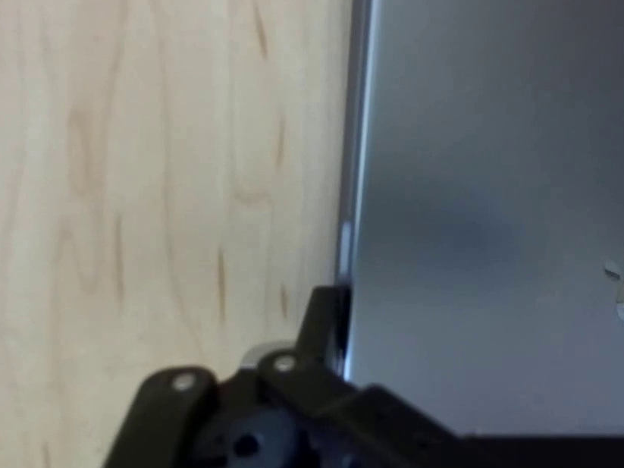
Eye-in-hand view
What's the distance to the lid @ [516, 159] from the camera position in mm? Format: JSON
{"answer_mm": 167}
Has the spot at pixel [134, 301] got more than 80 mm of space between it and the camera? Format: JSON
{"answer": true}
The spot at pixel [609, 326] is how far from the camera in mm? Format: JSON
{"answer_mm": 204}
Does the spot at pixel [349, 224] or the spot at pixel [31, 141] sit farther from the camera? Format: JSON
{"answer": "spot at pixel [349, 224]"}
Say the depth of the spot at pixel [127, 227]. (Unit: mm) Format: JSON
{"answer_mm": 140}
How far apart are the spot at pixel [31, 141] and the lid @ [516, 159] in real space, point to point in mm? Format: JSON
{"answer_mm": 129}
Okay, the spot at pixel [556, 227] versus the spot at pixel [553, 419]: which one's closer to the camera? Format: JSON
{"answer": "spot at pixel [556, 227]"}
